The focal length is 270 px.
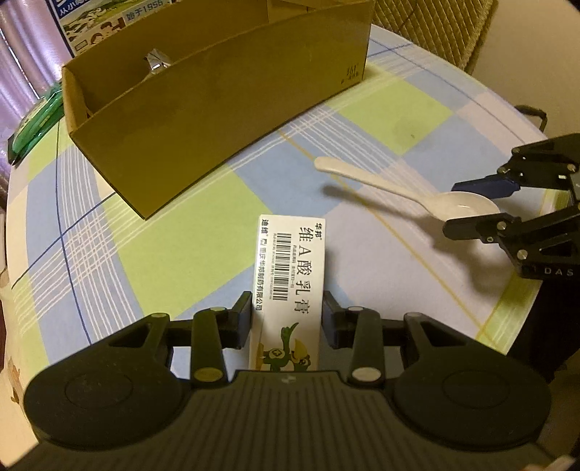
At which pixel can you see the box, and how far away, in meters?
(216, 119), 0.220 meters

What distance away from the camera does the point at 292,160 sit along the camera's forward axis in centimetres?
26.9

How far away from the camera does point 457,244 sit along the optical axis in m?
0.217

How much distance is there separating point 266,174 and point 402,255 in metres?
0.150

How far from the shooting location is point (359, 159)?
26.6 centimetres

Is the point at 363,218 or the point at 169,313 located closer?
the point at 169,313

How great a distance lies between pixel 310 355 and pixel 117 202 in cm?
25.6

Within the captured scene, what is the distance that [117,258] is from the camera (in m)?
0.229

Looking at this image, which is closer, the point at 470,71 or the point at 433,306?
the point at 433,306

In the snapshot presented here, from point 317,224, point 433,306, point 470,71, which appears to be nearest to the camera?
point 317,224

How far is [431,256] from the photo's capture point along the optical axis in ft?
0.702

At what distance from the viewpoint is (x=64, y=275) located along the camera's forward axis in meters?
0.221

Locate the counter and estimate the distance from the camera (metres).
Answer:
[173,253], 0.229 metres

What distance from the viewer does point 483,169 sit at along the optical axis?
0.837ft

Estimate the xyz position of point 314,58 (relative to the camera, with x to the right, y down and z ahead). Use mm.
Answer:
(27, -180, 239)

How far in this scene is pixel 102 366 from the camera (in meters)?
0.051

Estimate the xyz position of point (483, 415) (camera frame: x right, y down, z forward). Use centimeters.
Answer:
(4.1, 3.9, 3.5)

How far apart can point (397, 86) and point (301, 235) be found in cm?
31.5

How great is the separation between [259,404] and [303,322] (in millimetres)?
94
